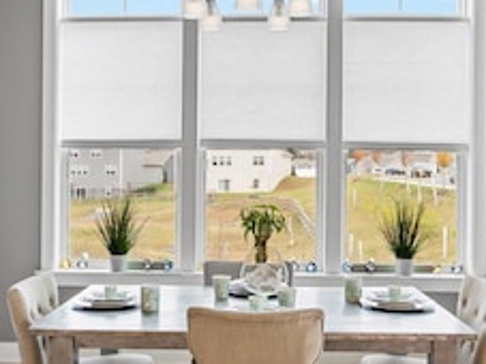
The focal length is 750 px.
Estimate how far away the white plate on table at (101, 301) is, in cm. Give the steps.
Edges: (72, 302), (138, 304)
True span ~ 27.1 cm
Span in the image = sqrt((138 - 72)**2 + (304 - 302)**2) = 66 px
Distance from the camera = focal length * true span / span in the image = 750 * 27.1 / 66 = 308.0 cm
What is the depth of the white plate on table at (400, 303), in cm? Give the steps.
Edges: (361, 298), (430, 306)
True span ~ 28.5 cm
Span in the image = sqrt((430 - 361)**2 + (306 - 298)**2) = 69 px
Distance from the camera = focal length * true span / span in the image = 750 * 28.5 / 69 = 309.8 cm
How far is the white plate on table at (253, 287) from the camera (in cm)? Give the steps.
Edges: (229, 287), (277, 289)
True span ~ 22.0 cm
Span in the image = sqrt((277 - 229)**2 + (289 - 287)**2) = 48 px
Distance from the camera = focal length * true span / span in the image = 750 * 22.0 / 48 = 343.8 cm
